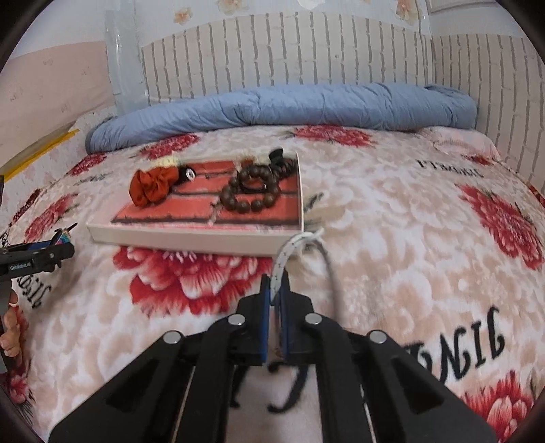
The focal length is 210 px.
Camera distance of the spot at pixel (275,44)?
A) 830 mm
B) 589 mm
A
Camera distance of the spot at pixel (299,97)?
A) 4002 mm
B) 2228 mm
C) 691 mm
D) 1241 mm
C
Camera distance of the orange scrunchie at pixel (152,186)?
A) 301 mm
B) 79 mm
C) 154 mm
A
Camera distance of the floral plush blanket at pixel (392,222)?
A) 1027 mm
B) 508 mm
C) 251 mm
C
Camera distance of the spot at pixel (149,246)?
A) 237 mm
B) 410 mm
A
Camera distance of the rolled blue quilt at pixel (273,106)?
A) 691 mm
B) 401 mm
A
